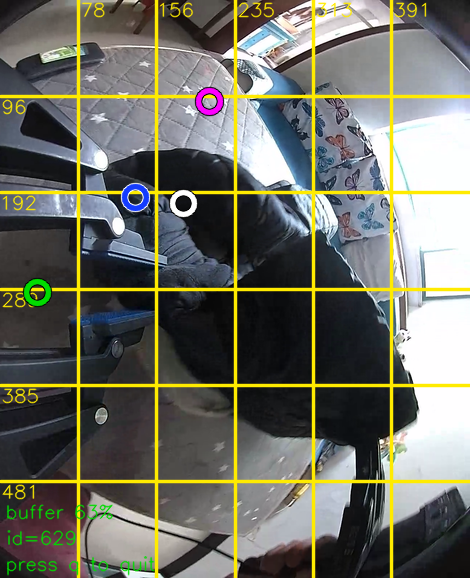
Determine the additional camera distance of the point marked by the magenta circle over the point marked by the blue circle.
0.209 m.

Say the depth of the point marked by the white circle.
0.241 m.

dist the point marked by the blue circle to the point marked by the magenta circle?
0.417 m.

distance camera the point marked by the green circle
0.192 m.

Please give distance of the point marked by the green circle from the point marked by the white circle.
0.205 m.

